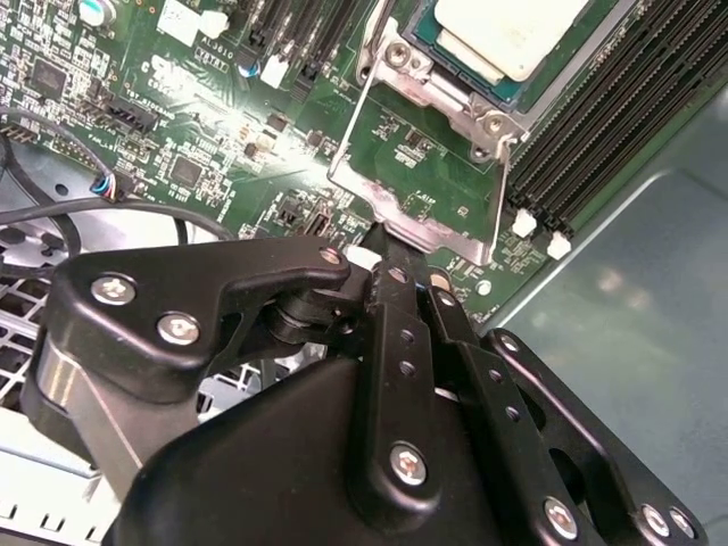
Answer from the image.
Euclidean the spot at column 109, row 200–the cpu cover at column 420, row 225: 124 millimeters.
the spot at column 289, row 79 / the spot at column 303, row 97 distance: 8 millimeters.
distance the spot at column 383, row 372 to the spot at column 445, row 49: 129 millimeters.
